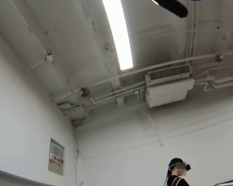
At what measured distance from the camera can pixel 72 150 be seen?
7.090 ft

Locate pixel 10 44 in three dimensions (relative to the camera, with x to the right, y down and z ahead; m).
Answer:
(-1.445, -0.828, 1.414)

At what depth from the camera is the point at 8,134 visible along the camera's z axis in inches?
34.91

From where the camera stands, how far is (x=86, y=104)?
2.506m

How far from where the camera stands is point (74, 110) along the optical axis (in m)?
2.489

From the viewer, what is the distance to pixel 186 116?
2552 mm

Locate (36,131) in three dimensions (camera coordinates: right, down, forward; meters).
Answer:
(-1.063, 0.459, 1.353)

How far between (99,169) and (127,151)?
65.9cm

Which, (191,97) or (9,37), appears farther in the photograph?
(191,97)

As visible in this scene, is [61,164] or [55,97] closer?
[61,164]

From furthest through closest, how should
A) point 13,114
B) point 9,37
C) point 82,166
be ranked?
point 82,166, point 9,37, point 13,114

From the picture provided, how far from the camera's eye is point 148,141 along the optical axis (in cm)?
227.7

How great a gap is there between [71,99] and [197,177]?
2.733m

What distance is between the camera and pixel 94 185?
1756mm

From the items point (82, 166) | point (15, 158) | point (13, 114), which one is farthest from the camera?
point (82, 166)

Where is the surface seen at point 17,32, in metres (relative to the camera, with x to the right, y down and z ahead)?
(-1.270, -0.953, 1.381)

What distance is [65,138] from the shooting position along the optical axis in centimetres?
208.0

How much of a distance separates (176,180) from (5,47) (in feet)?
9.000

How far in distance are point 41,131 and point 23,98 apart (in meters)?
0.515

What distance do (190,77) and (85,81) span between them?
202.3 centimetres

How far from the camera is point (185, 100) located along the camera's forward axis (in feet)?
9.365

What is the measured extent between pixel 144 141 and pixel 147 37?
1917mm

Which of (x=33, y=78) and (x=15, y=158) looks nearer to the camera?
(x=15, y=158)
